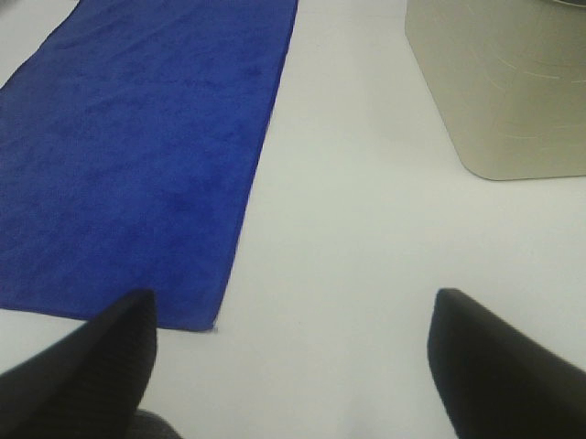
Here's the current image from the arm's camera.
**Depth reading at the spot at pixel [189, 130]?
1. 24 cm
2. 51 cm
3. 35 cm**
2. 51 cm

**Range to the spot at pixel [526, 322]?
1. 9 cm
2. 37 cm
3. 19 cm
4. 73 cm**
2. 37 cm

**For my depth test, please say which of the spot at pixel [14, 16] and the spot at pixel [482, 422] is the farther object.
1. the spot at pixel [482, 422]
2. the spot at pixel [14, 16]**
2. the spot at pixel [14, 16]

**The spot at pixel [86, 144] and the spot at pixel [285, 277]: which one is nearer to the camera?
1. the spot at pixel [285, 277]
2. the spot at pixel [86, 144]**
1. the spot at pixel [285, 277]

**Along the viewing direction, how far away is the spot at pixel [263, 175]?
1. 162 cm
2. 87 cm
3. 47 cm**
3. 47 cm

